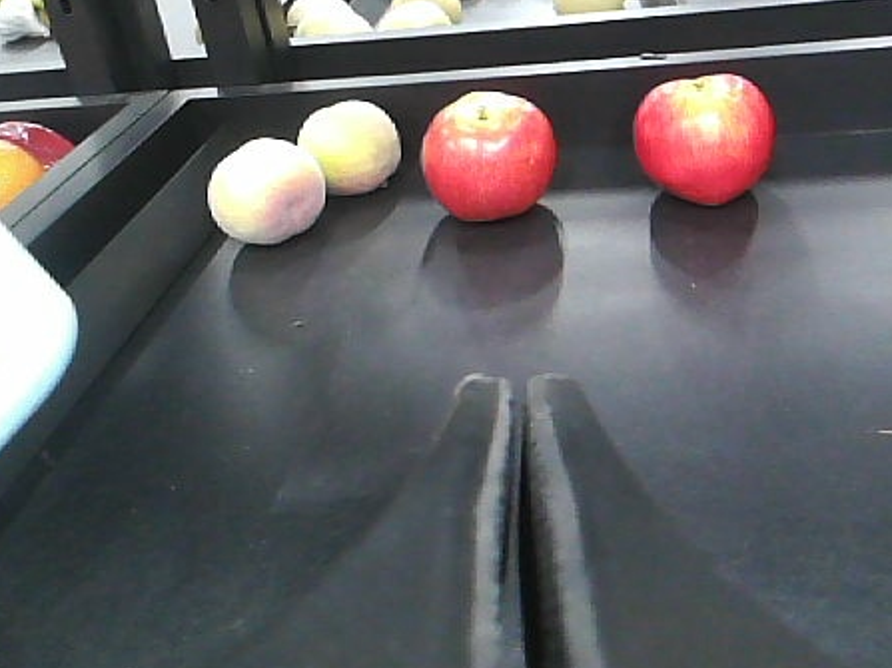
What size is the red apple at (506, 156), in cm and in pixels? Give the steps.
Physical span ≈ 9.6 cm
Endpoints: (422, 156), (555, 156)
Span in the image = 555 - 422 = 133 px
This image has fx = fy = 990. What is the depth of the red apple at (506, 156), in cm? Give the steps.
Distance from the camera = focal length · physical span / span in the image = 990 · 9.6 / 133 = 71.5 cm
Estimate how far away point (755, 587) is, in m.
0.411
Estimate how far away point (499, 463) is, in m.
0.094
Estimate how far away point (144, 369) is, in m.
0.607
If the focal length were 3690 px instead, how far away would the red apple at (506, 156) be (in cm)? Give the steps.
Distance from the camera = focal length · physical span / span in the image = 3690 · 9.6 / 133 = 266.3 cm
